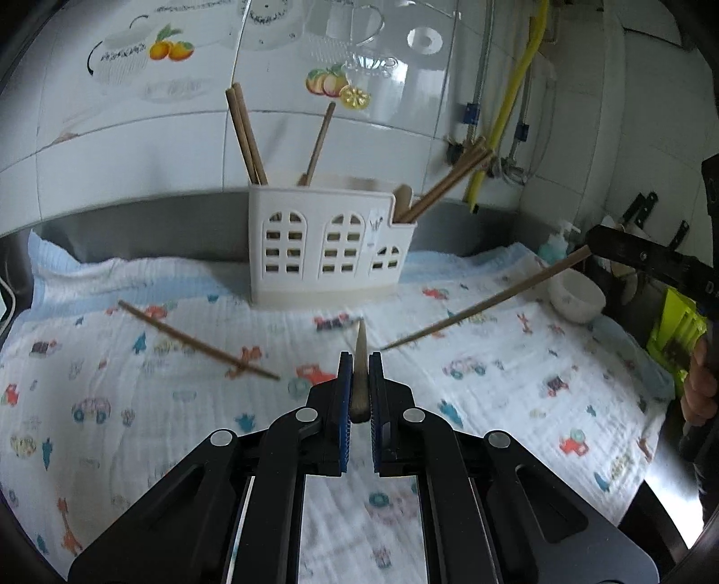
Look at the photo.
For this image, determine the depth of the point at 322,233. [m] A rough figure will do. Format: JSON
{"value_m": 0.27}
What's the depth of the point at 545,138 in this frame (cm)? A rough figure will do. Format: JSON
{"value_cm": 49}
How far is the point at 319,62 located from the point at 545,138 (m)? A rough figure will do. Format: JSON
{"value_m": 0.54}
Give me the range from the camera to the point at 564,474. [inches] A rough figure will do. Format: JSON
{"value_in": 6}
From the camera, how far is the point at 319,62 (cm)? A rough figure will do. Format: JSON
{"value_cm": 28}
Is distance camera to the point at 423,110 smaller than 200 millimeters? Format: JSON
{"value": false}
